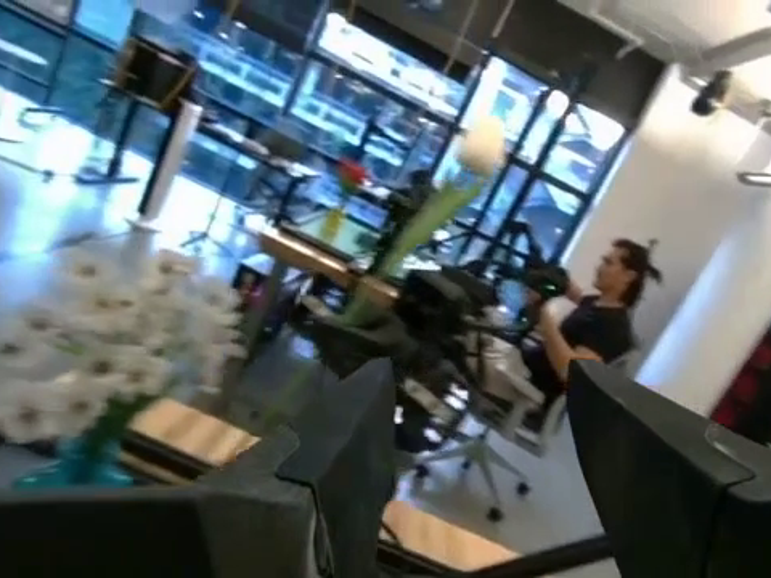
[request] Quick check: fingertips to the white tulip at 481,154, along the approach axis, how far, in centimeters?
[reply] 28.6
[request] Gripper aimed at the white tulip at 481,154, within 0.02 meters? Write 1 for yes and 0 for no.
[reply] 0
